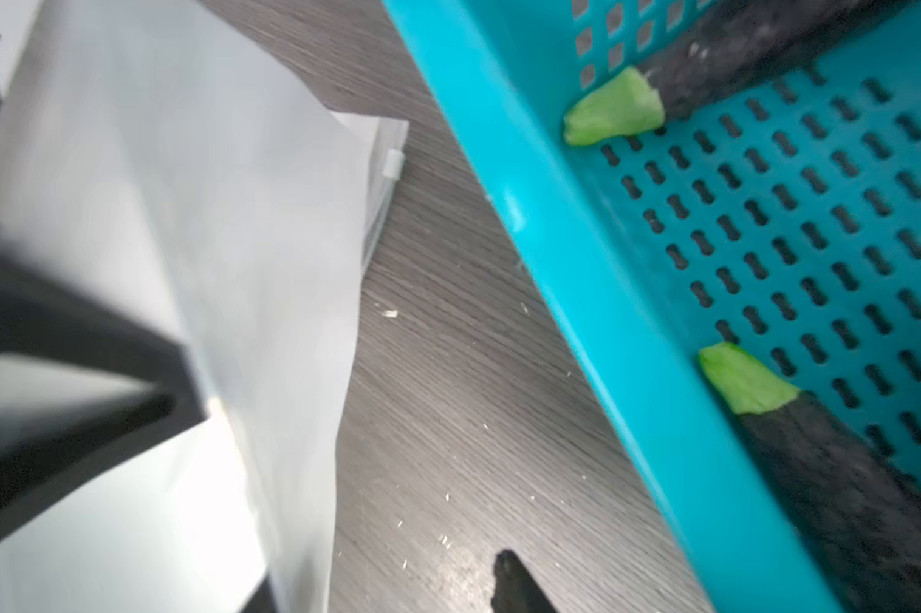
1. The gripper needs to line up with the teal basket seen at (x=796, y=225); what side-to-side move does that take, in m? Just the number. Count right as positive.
0.131
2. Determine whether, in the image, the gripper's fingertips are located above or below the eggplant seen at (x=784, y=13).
below
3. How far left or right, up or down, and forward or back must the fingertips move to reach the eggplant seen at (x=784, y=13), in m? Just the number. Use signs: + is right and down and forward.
(0.108, -0.114, 0.084)
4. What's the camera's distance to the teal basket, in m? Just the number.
0.138
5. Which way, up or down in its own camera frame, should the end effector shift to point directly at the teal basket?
up
